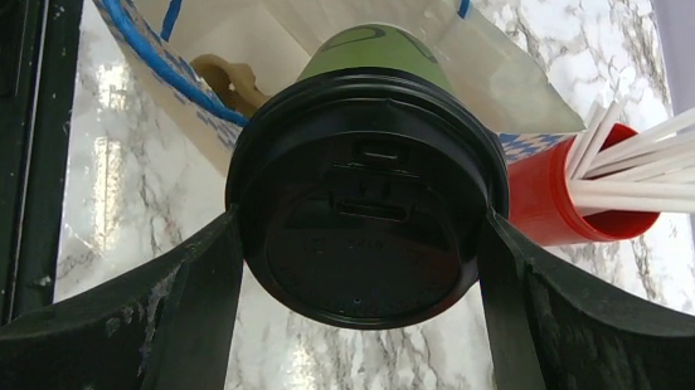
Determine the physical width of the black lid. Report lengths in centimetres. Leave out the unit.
7.6

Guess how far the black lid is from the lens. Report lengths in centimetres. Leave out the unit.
13.2

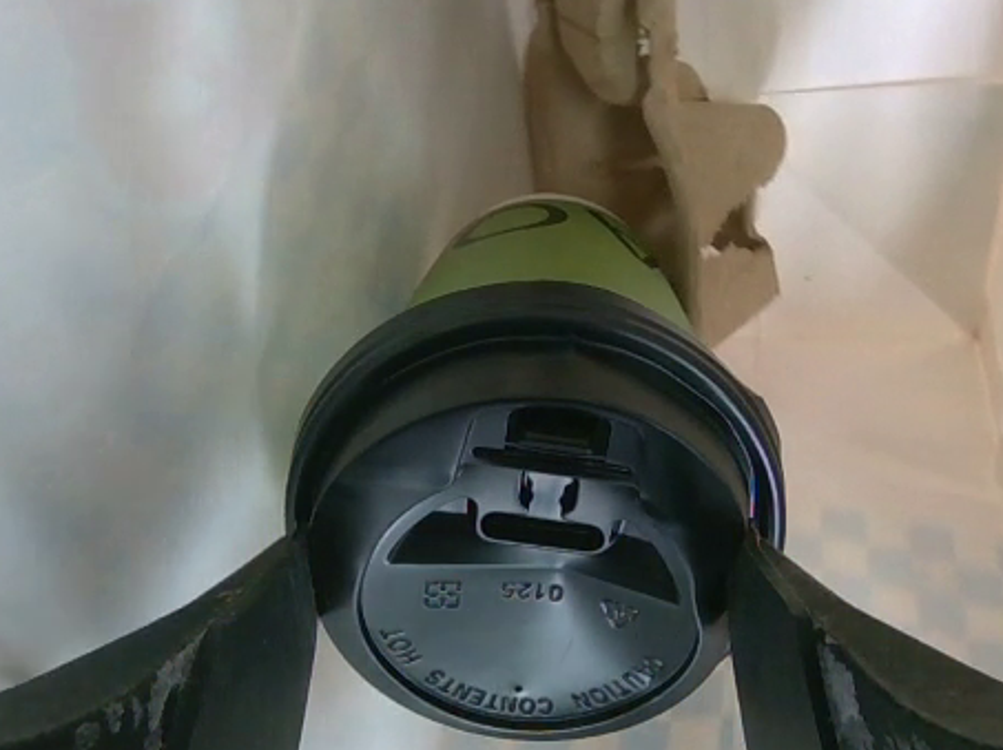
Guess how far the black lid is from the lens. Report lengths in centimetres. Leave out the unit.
12.7

